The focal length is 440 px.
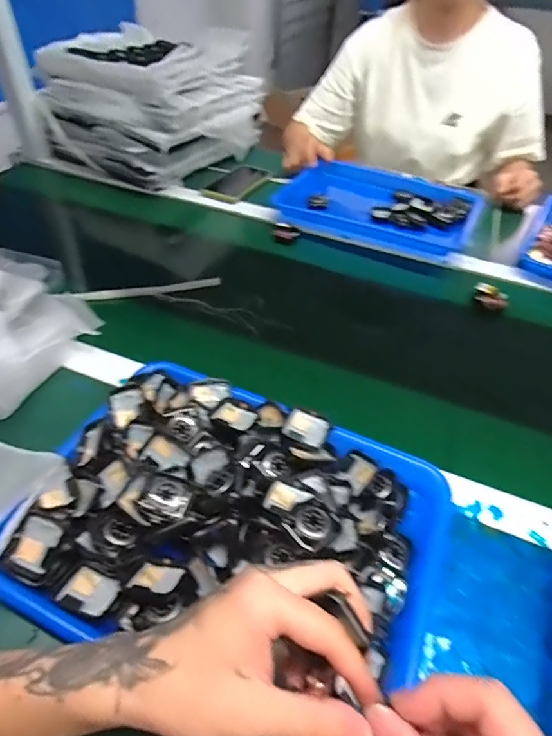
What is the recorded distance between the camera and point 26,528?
340mm

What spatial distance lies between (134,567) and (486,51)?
3.527 feet

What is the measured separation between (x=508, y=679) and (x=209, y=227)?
33.93 inches

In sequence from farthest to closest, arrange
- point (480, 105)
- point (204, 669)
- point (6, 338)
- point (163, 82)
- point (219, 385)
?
point (480, 105) → point (163, 82) → point (219, 385) → point (6, 338) → point (204, 669)

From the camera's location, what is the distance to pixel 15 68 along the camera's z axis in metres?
0.80

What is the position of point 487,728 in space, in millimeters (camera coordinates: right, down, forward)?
(86, 147, 182)

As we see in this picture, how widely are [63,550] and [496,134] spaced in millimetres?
1073

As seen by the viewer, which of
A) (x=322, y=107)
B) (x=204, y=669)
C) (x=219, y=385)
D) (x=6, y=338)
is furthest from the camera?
(x=322, y=107)

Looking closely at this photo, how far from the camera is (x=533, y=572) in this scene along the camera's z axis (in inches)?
14.57

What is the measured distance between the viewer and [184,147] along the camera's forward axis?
806 millimetres

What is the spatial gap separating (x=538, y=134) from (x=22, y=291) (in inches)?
41.06

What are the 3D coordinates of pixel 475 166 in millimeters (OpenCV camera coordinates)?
(459, -464, 1025)

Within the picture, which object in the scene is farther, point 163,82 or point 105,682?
point 163,82

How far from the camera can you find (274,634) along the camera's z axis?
0.710 ft

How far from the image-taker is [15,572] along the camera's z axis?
0.33 m

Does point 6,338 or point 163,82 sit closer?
point 6,338

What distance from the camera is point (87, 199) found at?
0.92 meters

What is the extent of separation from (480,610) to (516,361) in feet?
1.35

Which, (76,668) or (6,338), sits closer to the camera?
(76,668)

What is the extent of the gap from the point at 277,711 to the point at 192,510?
0.535 feet

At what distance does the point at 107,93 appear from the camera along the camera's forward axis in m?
0.77

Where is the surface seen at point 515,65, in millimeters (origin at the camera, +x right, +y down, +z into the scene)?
(469, -591, 869)

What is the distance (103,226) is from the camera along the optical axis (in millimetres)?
1006
